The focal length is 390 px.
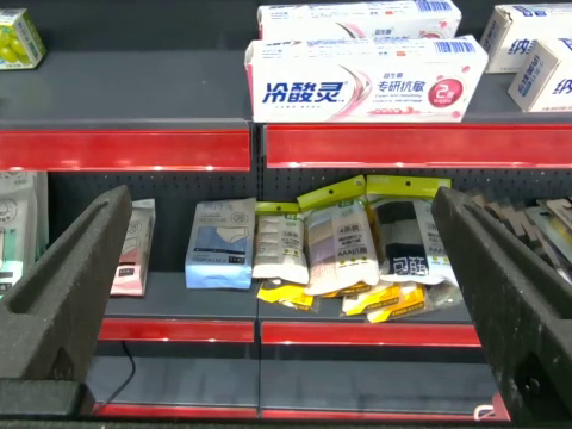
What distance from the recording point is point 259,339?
71.6 centimetres

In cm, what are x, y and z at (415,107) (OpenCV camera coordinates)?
(11.0, -9.2, 35.1)

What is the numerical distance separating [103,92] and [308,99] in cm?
20.9

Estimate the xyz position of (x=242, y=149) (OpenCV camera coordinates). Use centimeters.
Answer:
(-4.0, -5.9, 35.7)

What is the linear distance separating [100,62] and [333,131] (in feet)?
0.91

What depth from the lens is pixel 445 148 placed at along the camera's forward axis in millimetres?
374

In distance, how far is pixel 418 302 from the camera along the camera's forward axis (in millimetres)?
663

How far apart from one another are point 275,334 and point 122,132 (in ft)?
1.53

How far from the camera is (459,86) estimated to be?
342 mm

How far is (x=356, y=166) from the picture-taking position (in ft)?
1.21

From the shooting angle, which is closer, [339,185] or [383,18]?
[383,18]

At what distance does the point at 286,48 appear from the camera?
0.32 meters

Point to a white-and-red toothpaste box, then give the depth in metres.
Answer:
(364,78), 0.327 metres

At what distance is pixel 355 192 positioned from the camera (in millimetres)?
764

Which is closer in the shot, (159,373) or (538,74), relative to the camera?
(538,74)

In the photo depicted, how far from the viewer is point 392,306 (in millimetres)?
669

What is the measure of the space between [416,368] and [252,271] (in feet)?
1.87
